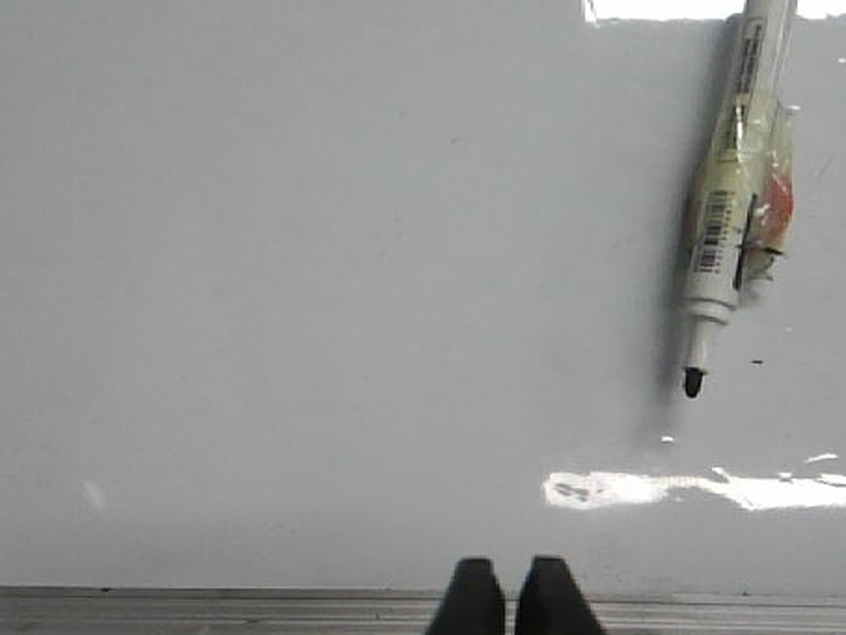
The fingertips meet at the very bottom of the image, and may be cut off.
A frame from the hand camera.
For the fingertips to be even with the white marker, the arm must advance 0.158 metres.
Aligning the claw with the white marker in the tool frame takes 0.065 metres to the right and 0.034 metres up.
